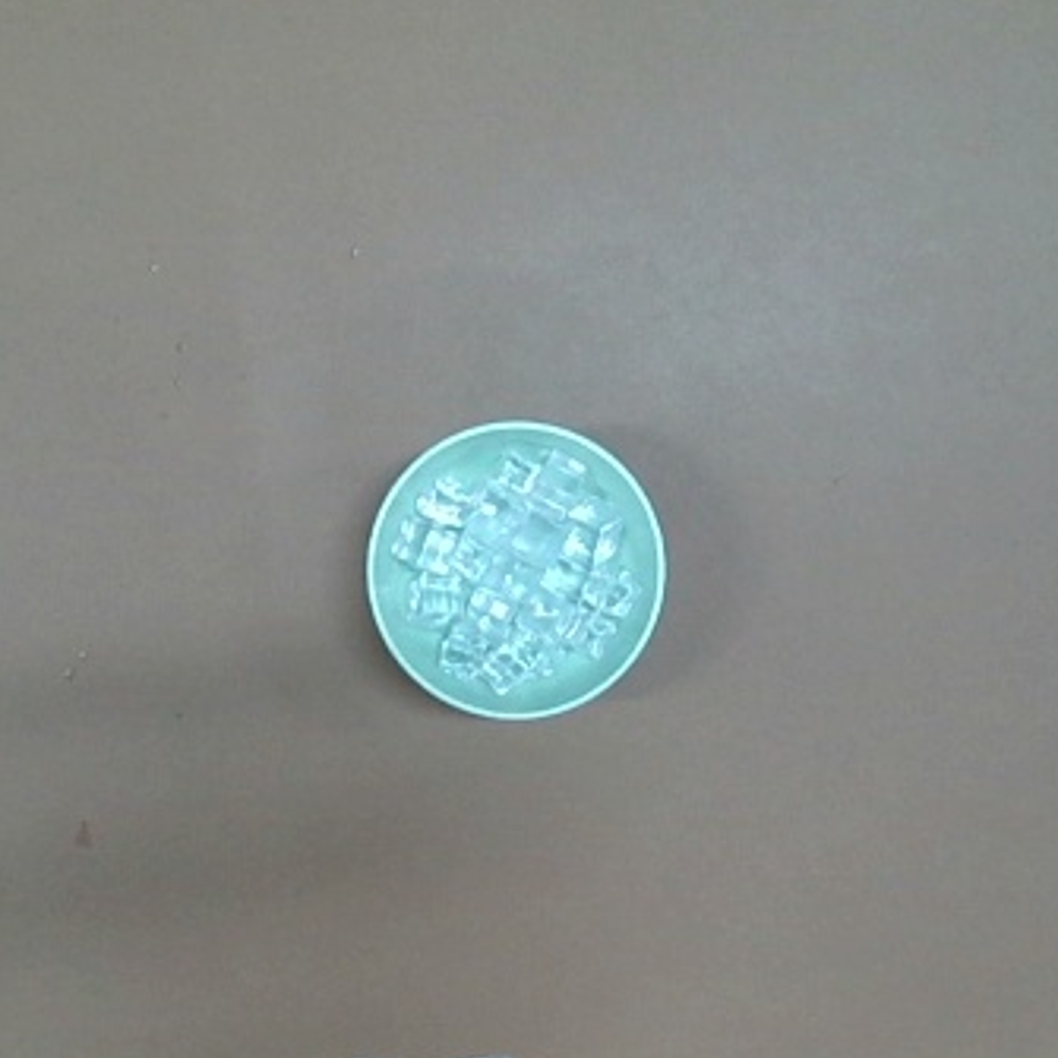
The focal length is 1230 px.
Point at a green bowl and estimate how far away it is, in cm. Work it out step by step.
Pixel: (516, 560)
Edges: (367, 570), (664, 570)
Size in pixels = 664 − 367 = 297 px
True size ≈ 13.6 cm
Depth = focal length × true size / size in pixels = 1230 × 13.6 / 297 = 56.3 cm
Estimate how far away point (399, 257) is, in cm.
57.3
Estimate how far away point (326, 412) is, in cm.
58.8
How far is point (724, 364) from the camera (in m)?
0.583
